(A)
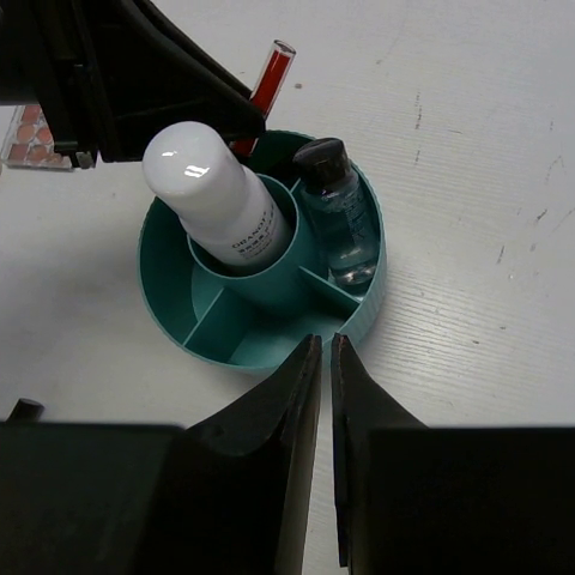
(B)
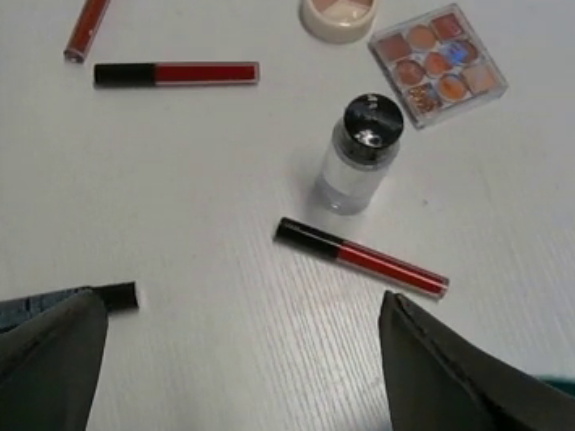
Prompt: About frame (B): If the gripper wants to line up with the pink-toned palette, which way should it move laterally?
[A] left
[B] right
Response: [B] right

